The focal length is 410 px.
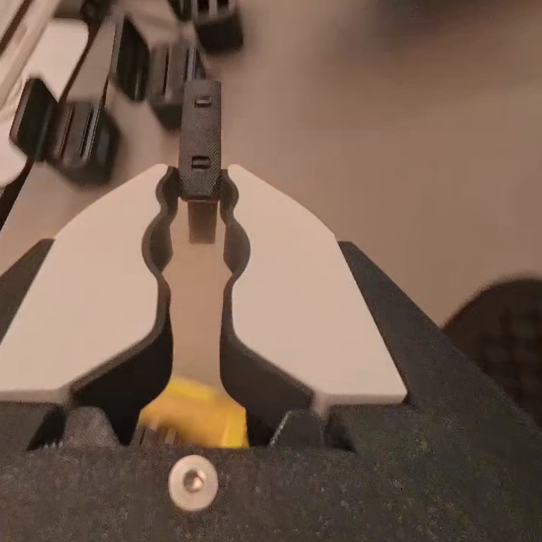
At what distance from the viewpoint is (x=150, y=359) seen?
2.80 inches

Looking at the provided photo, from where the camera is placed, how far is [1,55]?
29.3 centimetres

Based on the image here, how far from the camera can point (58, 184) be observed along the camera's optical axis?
384 mm

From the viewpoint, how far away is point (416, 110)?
37.1cm

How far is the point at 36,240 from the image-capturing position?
14.60 inches

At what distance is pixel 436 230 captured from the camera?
346 mm

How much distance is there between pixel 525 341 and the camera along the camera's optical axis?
1.009 feet

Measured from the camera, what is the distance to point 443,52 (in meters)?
0.381

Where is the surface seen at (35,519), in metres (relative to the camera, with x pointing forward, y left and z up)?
(0.047, 0.027, -0.027)

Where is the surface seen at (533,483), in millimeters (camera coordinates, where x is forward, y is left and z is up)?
(66, -33, -26)

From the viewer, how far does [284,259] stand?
0.301 ft
